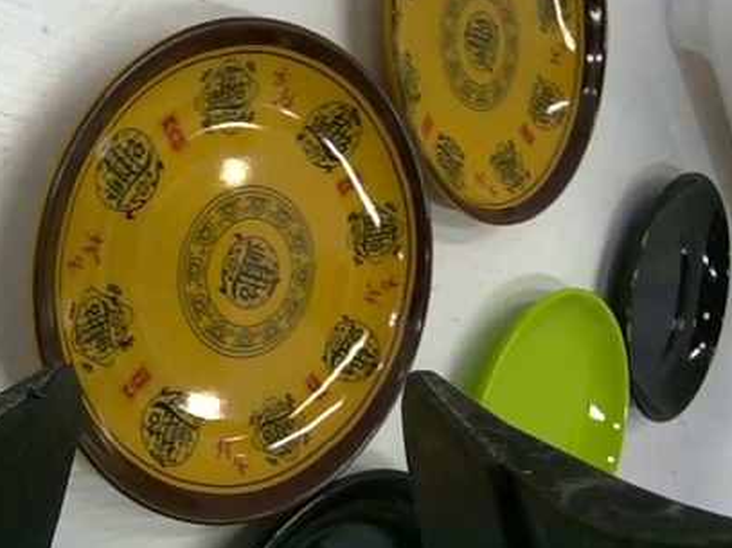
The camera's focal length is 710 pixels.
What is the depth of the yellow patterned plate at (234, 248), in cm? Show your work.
Actual size ≈ 14.8 cm
Edge pixels: (233, 20), (233, 520)
Apparent size = 520 − 20 = 500 px
Distance from the camera = focal length × actual size / apparent size = 710 × 14.8 / 500 = 21.0 cm
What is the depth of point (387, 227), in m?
0.256
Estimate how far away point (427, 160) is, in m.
0.258
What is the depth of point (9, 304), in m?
0.181
